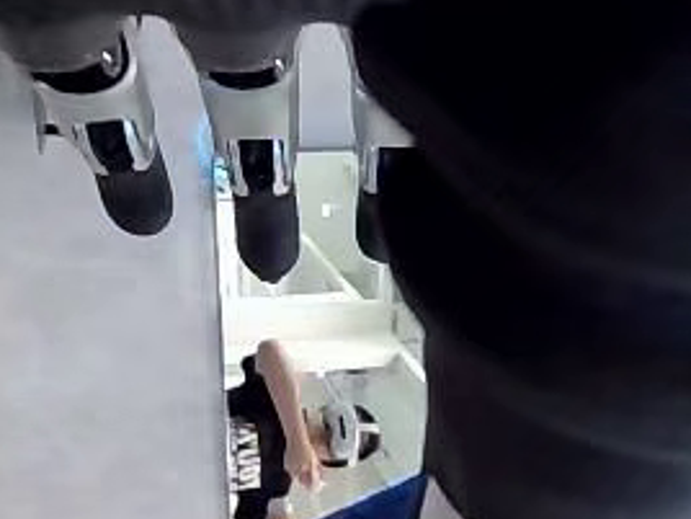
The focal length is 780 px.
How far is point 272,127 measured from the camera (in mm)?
163

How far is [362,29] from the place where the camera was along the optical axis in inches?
2.53

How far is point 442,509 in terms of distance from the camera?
10.2 centimetres

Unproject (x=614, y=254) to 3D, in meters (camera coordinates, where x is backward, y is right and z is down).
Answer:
(-0.056, 0.019, 0.000)

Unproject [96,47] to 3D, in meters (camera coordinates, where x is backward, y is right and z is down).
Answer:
(-0.113, -0.034, -0.028)

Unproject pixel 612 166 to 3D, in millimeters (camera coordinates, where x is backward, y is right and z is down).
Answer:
(-52, 17, -6)

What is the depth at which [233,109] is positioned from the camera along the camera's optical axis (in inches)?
6.22

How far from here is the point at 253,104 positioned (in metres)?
0.156

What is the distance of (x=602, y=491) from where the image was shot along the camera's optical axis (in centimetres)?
7.5

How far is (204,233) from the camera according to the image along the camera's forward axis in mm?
506

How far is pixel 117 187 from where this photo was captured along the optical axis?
0.189 metres

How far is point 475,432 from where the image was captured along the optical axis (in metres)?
0.080

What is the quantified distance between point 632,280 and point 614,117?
0.54 inches
